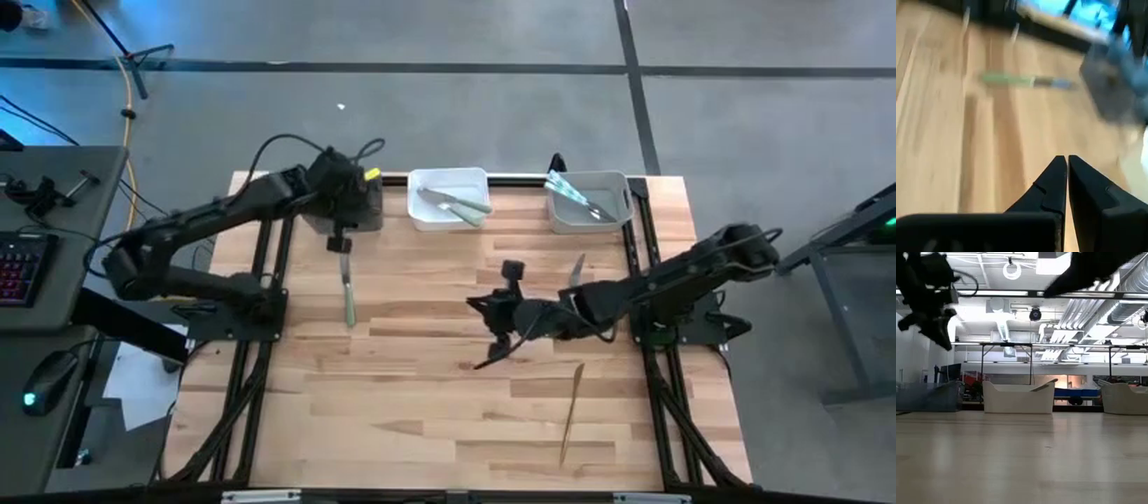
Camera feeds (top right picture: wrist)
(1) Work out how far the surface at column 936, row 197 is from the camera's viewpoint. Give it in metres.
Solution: Close to 0.267 m.
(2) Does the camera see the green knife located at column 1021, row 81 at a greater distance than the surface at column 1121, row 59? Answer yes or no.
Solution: No.
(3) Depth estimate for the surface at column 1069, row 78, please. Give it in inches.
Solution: 20.1 in, roughly.
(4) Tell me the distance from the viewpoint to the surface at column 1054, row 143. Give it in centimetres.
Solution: Its depth is about 37.8 cm.
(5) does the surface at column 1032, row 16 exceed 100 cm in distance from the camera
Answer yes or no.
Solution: No.
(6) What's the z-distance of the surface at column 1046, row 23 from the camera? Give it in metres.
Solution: Roughly 0.592 m.
